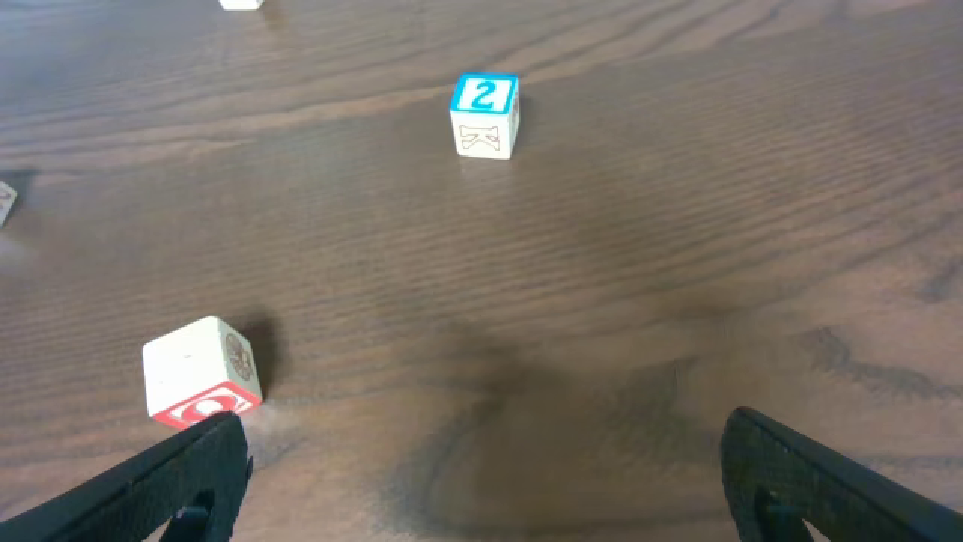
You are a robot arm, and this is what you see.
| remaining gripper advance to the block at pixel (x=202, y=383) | 7.2 cm. |
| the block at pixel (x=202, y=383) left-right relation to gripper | Left. |
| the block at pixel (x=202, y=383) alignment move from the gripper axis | Left 10.1 cm, down 4.1 cm. |
